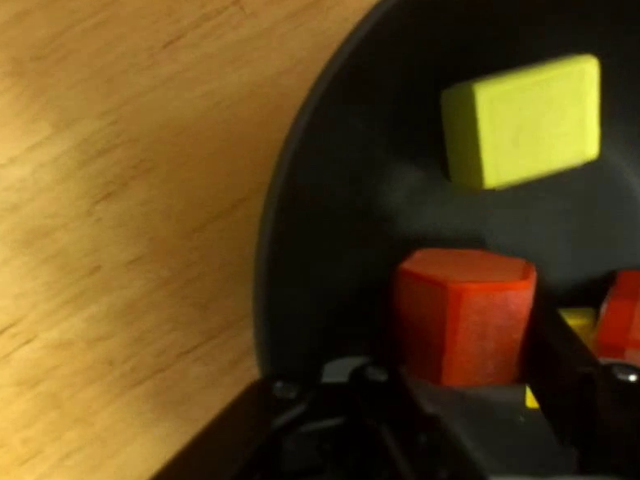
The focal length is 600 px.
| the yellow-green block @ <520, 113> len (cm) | 4 |
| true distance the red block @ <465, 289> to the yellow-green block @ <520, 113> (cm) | 5 |
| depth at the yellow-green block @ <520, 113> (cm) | 15 |
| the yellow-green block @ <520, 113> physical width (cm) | 3 |
